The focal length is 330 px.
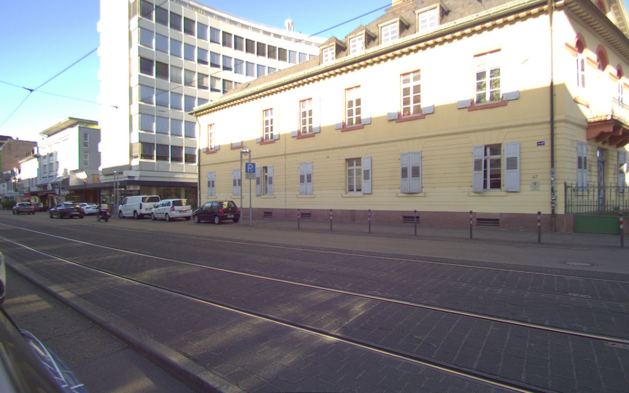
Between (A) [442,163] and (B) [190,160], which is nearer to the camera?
(A) [442,163]

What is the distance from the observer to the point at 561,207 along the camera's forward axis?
12.7 metres

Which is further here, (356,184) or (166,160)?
(166,160)

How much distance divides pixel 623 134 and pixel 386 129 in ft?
35.6

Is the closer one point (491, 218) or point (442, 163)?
point (491, 218)

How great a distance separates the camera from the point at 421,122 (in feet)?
53.1

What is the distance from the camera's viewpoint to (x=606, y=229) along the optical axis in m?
12.0

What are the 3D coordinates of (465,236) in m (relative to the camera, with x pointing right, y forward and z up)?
(5.83, 12.24, -1.50)

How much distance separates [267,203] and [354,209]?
7.25 m

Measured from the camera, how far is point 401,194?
16.9 meters

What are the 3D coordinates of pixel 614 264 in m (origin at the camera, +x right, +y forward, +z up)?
(6.45, 6.91, -1.43)

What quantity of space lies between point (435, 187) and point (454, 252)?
297 inches

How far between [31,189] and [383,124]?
3176 inches

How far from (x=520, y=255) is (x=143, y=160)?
3873cm

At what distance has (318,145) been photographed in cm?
2032

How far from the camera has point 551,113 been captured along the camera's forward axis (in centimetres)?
1294

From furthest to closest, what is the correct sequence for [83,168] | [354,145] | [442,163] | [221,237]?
[83,168]
[354,145]
[442,163]
[221,237]

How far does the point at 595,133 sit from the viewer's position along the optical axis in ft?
45.3

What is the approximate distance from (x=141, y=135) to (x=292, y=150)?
24.3 metres

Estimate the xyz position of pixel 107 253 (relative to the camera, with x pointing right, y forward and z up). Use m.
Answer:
(-5.61, 9.10, -1.57)

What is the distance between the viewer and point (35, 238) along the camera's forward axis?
1318cm

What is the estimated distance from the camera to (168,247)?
9982mm

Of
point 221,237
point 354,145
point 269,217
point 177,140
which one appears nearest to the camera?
point 221,237
